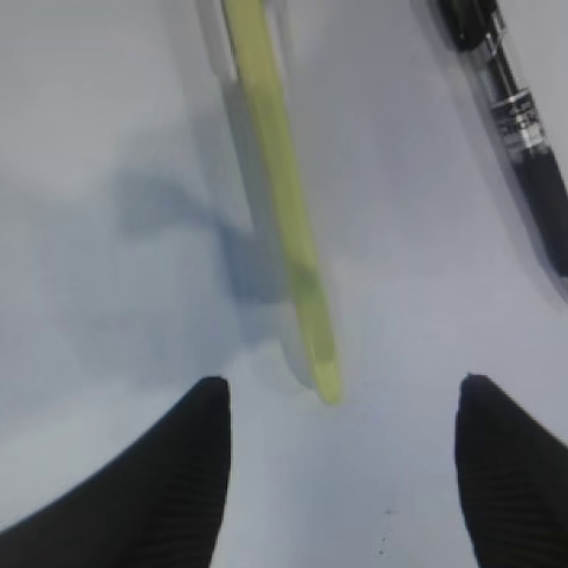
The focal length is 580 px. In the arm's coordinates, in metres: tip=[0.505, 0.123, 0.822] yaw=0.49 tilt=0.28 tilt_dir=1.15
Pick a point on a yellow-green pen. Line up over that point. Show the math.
Yellow-green pen: pixel (305, 296)
Going straight down, the gripper lands at: (308, 348)
Offset right in the image ≈ 0.000 m
Offset up in the image ≈ 0.015 m
Image right, in the arm's axes = (cos(yaw), sin(yaw)) = (cos(0.49), sin(0.49)) = (0.882, 0.471)
Image up, in the arm's axes = (-sin(yaw), cos(yaw)) = (-0.471, 0.882)
Move = offset right * image right + offset up * image up = 0.000 * (0.882, 0.471) + 0.015 * (-0.471, 0.882) = (-0.007, 0.013) m
Target = tip + move = (0.505, 0.123) + (-0.007, 0.013) = (0.498, 0.136) m
Distance to move = sqrt((-0.007)^2 + 0.013^2) = 0.015 m
Lined up before the move (within 0.02 m)? 0.015 < 0.02, so yes
